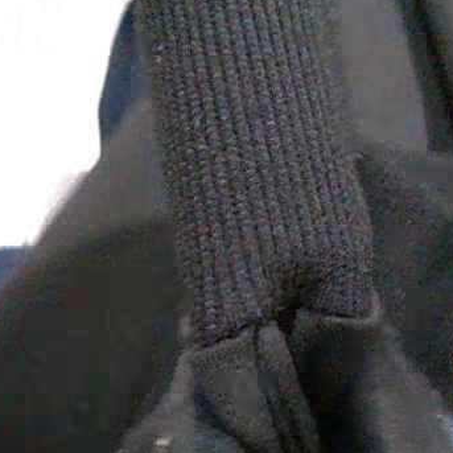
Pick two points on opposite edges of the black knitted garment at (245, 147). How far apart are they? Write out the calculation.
Physical size: about 2.4 cm
Endpoints: (164, 161), (342, 132)
Size in pixels = sqrt((342 - 164)^2 + (161 - 132)^2) = 180 px
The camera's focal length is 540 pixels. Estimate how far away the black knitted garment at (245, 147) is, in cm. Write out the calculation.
Depth = focal length * physical size / size in pixels = 540 * 2.4 / 180 = 7.2 cm
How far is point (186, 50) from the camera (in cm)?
7.1
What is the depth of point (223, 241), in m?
0.07
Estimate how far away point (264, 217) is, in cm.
6.9
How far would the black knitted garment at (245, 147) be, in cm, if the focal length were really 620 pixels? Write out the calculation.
Depth = focal length * physical size / size in pixels = 620 * 2.4 / 180 = 8.3 cm
